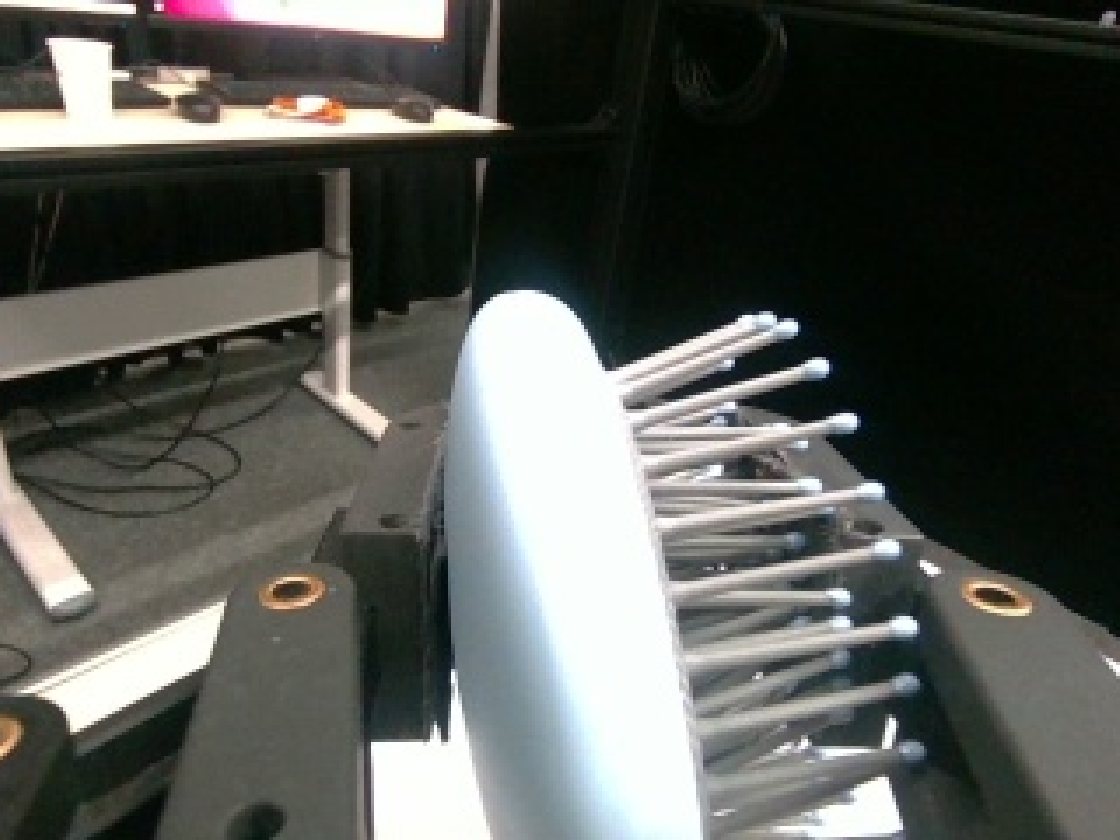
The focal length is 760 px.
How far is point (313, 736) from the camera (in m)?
0.06
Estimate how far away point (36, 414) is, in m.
1.69
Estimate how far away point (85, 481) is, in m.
1.52
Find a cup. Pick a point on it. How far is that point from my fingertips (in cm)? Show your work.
Where the fingertips would meet: at (593, 470), depth ≈ 11.4 cm
Cup: at (85, 71), depth ≈ 100.4 cm
Forward = object depth - fingertip depth = 100.4 - 11.4 = 89.0 cm
Right of the fingertips ≈ -60.1 cm
Down from the fingertips ≈ -47.2 cm
Straight-line distance = sqrt(forward^2 + right^2 + down^2) = sqrt(89.0^2 + (-60.1)^2 + (-47.2)^2) = 117.3 cm
